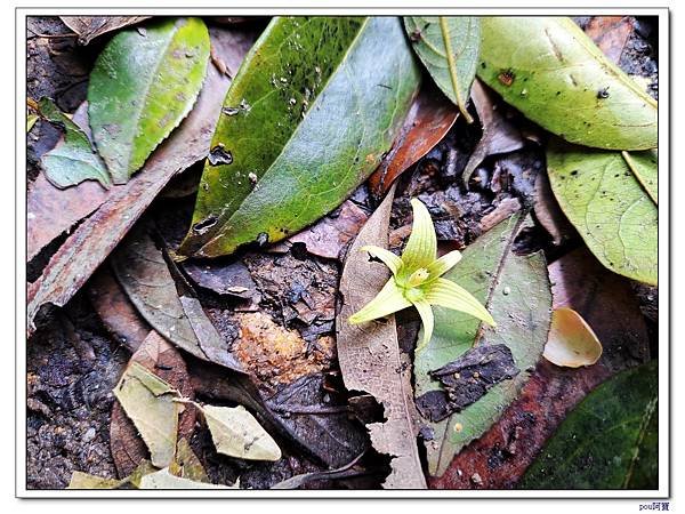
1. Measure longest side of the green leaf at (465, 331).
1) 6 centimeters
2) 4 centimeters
1
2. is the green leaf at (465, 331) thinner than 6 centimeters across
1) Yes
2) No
1
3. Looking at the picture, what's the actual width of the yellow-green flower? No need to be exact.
3 centimeters
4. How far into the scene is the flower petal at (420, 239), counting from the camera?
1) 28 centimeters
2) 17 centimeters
2
